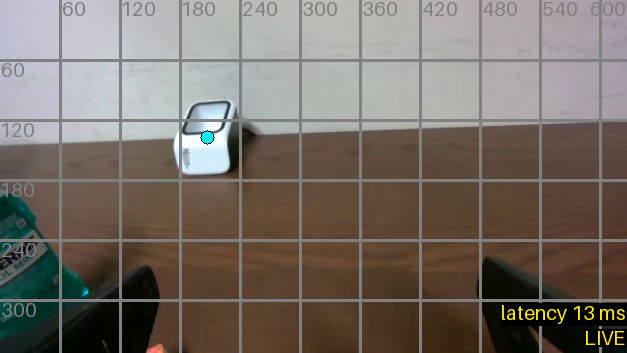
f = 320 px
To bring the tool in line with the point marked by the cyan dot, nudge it left.
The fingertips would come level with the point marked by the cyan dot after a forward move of 38.6 centimetres.
